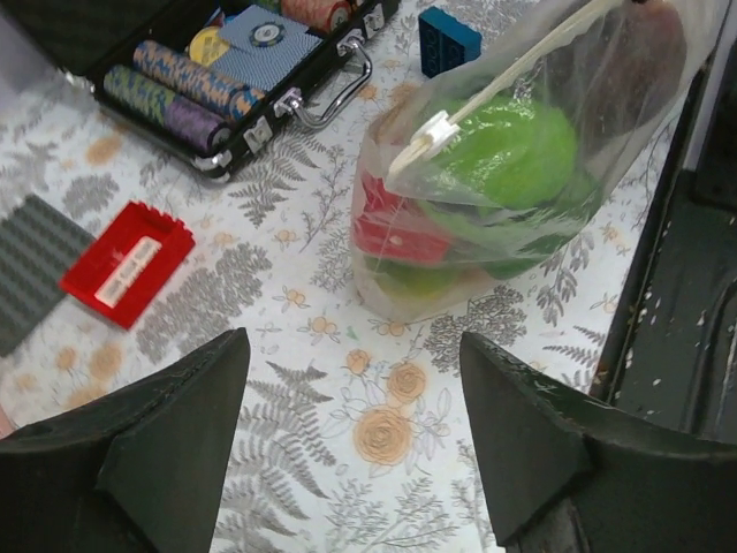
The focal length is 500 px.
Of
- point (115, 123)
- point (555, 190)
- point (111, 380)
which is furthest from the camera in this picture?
point (115, 123)

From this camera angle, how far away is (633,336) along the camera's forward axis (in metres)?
0.348

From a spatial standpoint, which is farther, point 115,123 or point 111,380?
point 115,123

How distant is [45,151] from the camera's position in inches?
21.36

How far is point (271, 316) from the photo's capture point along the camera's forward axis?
0.400 metres

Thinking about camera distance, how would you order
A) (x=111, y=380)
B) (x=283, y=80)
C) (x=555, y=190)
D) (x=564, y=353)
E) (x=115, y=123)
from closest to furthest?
(x=555, y=190) → (x=564, y=353) → (x=111, y=380) → (x=283, y=80) → (x=115, y=123)

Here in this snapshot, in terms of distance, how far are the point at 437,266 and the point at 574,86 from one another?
111mm

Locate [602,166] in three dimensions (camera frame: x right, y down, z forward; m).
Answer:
(0.128, -0.060, 0.272)

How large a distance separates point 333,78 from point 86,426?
1.646 feet

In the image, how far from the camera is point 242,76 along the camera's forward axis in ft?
1.656

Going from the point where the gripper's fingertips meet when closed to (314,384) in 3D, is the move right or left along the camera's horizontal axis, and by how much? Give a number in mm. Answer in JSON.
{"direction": "left", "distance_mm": 35}

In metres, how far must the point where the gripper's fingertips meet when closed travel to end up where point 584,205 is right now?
0.182

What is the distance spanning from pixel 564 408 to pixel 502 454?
0.90 inches

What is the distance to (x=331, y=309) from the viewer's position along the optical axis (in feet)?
1.294

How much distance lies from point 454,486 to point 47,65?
68.9 centimetres

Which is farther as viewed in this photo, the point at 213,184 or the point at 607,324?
the point at 213,184

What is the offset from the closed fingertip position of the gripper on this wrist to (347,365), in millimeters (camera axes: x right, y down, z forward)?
(-11, 46, 221)

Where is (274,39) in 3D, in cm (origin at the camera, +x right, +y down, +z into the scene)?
(-10.0, -25.1, 52.4)

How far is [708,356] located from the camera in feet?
1.093

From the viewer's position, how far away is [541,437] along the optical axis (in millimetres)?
83

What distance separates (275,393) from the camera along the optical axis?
368 millimetres

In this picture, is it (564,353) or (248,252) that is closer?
(564,353)

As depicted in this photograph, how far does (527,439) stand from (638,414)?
283 millimetres

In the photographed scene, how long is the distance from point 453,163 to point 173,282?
12.16 inches

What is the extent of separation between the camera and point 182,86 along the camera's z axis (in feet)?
1.629

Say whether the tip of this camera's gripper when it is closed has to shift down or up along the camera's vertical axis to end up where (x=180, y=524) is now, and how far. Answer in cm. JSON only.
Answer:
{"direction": "down", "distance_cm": 2.7}

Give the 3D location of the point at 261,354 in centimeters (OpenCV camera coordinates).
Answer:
(-8.4, 6.1, 38.5)
